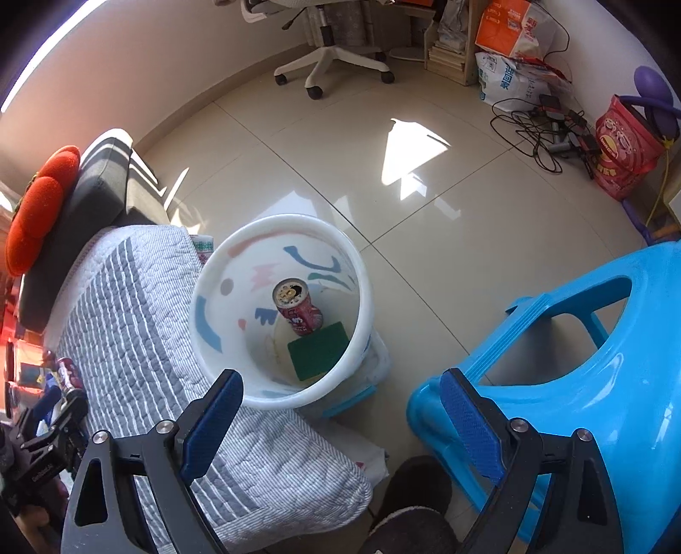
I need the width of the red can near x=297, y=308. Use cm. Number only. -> 4.2
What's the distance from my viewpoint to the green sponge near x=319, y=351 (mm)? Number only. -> 358
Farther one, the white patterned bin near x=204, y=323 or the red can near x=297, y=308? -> red can
